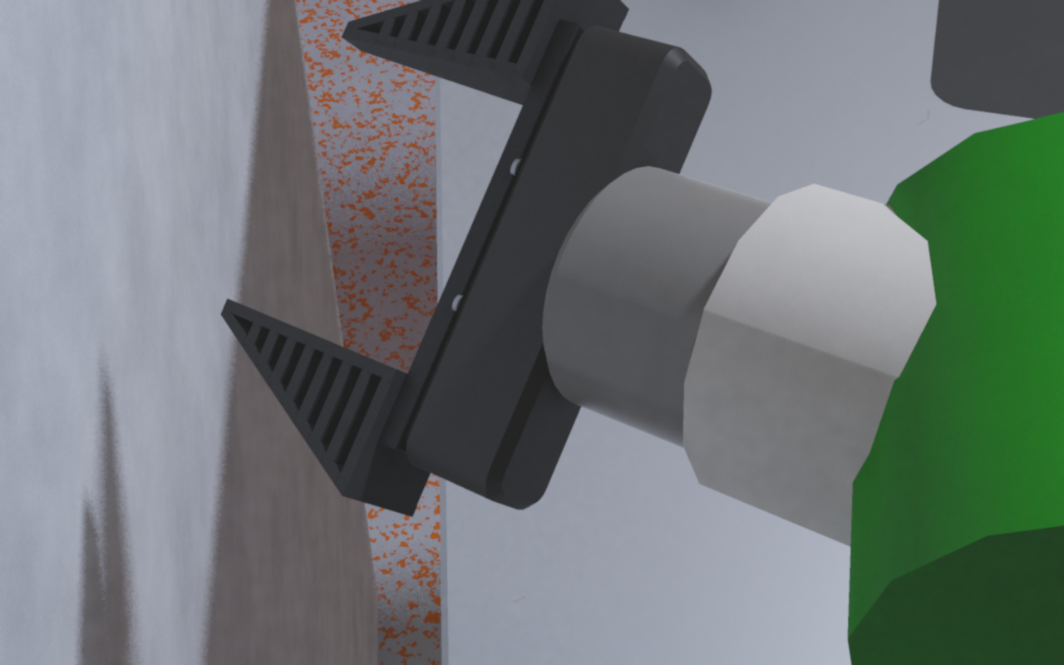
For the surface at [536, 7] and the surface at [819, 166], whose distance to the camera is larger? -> The surface at [819, 166].
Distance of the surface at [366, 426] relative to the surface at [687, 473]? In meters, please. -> Roughly 0.155 m in a straight line.
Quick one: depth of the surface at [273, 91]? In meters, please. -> It's 0.892 m away.
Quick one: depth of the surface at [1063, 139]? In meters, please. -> 0.313 m, roughly.
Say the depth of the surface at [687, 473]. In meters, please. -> Close to 0.508 m.
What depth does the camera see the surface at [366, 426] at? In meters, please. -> Roughly 0.379 m.
